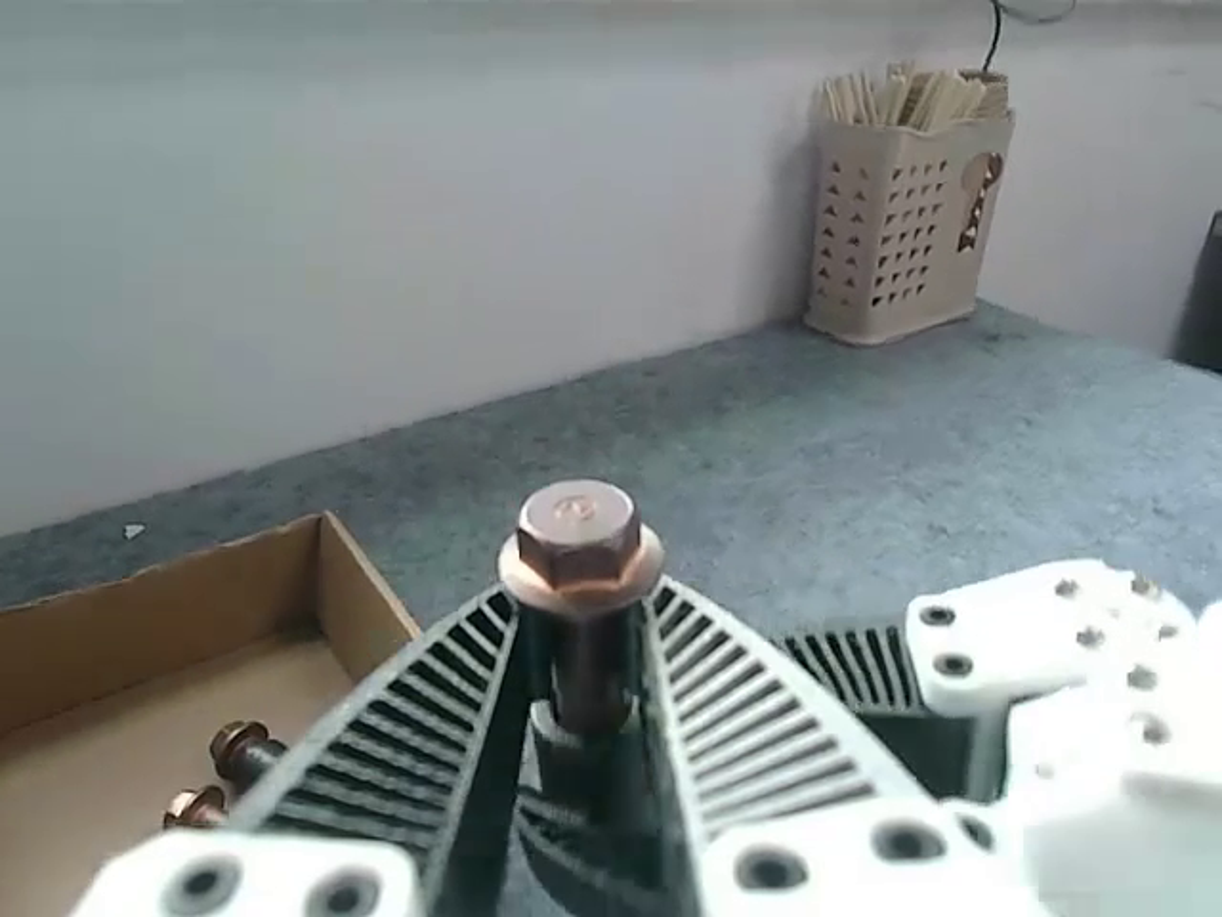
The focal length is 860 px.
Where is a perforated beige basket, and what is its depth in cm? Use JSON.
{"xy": [898, 213], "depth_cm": 59.8}
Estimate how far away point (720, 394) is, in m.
0.579
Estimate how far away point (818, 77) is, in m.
0.603
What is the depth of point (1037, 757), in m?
0.111
